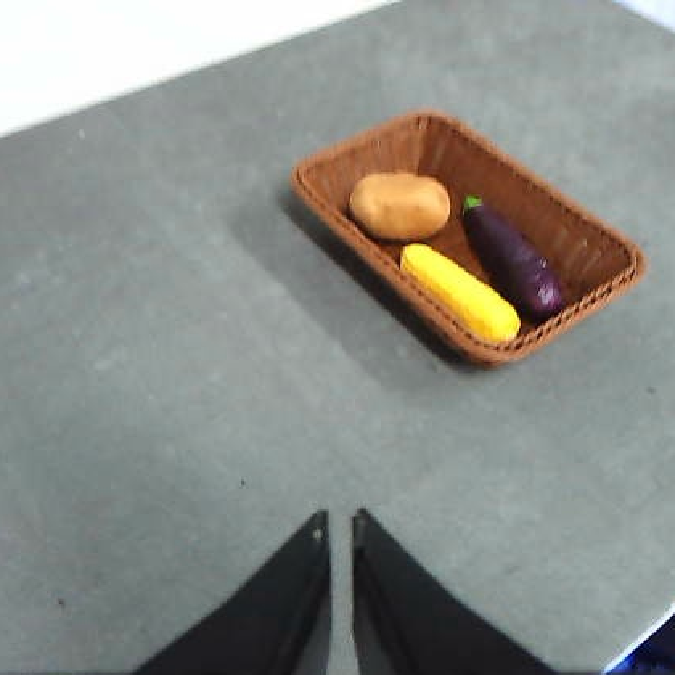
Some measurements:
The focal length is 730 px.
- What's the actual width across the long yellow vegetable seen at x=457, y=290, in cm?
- 3.5 cm wide.
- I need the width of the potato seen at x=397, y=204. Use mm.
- Close to 67 mm.
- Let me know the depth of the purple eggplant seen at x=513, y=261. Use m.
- I'd estimate 0.647 m.
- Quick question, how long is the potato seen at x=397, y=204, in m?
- That's around 0.098 m.
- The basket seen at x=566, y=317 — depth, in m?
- That's 0.576 m.
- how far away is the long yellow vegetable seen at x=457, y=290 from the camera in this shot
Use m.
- That's 0.596 m.
